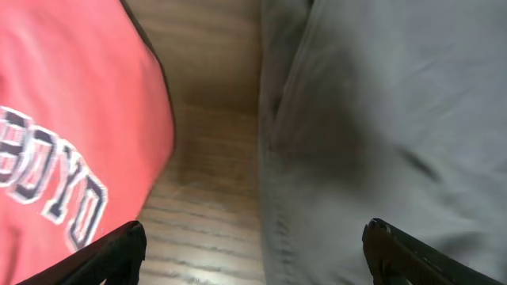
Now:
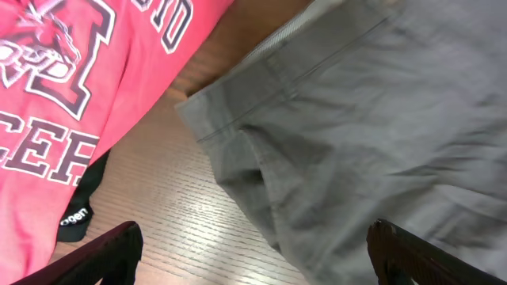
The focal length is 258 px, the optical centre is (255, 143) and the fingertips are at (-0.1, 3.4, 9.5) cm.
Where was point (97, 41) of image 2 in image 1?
out of view
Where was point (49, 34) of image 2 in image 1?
out of view
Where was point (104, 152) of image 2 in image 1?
out of view
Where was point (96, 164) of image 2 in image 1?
out of view
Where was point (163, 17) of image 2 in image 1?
[66, 204]
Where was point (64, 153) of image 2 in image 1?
out of view
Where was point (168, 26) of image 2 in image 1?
[75, 219]
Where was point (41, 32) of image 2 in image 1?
out of view
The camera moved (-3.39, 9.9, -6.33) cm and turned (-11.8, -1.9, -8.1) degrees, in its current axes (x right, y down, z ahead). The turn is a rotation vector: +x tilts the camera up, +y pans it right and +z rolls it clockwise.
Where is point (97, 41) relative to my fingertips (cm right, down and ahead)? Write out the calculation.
Match in image 1: out of view, so can't triangulate
Depth by eye: about 22.8 cm
Right of the camera: about -14.2 cm
Down from the camera: about -9.1 cm
From the fingertips = (right, down, depth) - fingertips = (-14.2, -9.1, 22.8) - (-0.1, 3.4, 9.5) = (-14.1, -12.5, 13.3) cm
Between the fingers? no
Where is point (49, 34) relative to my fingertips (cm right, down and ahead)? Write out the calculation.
Match in image 1: out of view, so can't triangulate
Depth by eye: about 22.4 cm
Right of the camera: about -18.2 cm
Down from the camera: about -9.6 cm
From the fingertips = (right, down, depth) - fingertips = (-18.2, -9.6, 22.4) - (-0.1, 3.4, 9.5) = (-18.1, -13.0, 12.9) cm
Between the fingers? no
